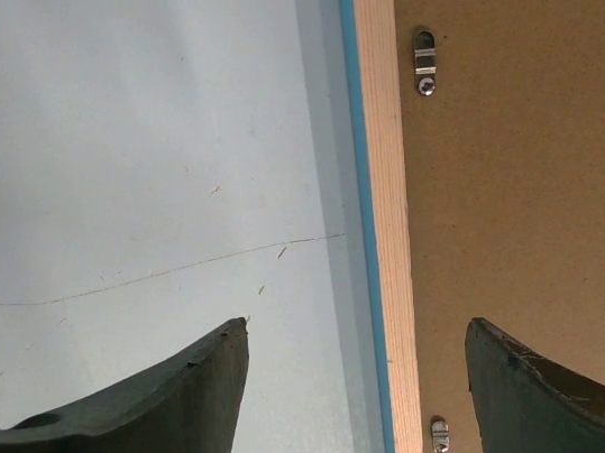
the small metal clip near (424, 42) left/right of gripper:
right
forward reach from the jaw tips to the small metal clip near (424, 42):
4.3 inches
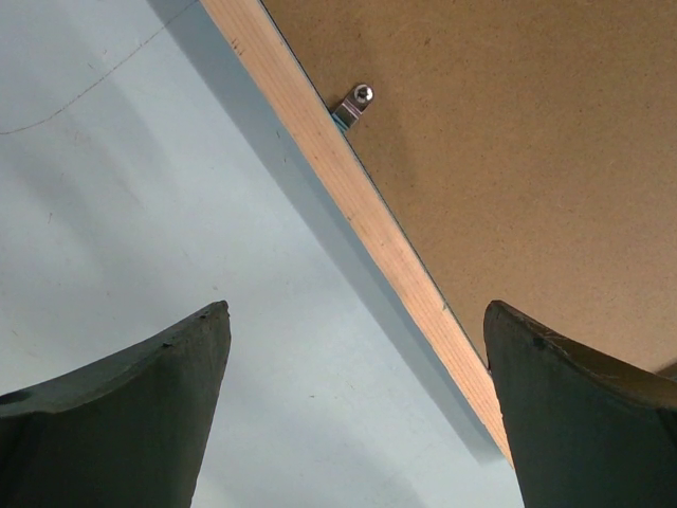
forward reach from the jaw tips to the metal clip near (346, 113):
2.3 inches
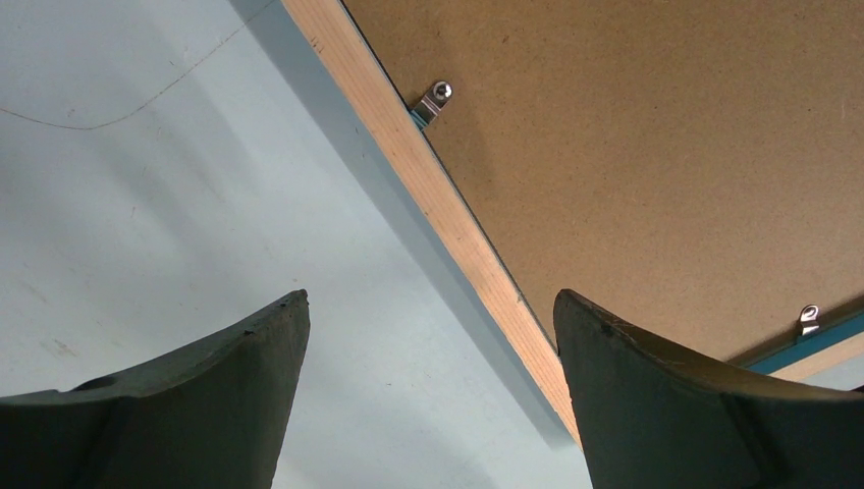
forward reach from the jaw tips to the metal clip near (427, 109):
2.2 inches
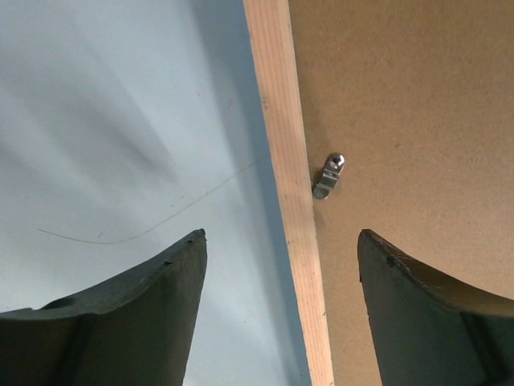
forward reach from the jaw tips to the metal clip near (328, 180):
0.9 inches
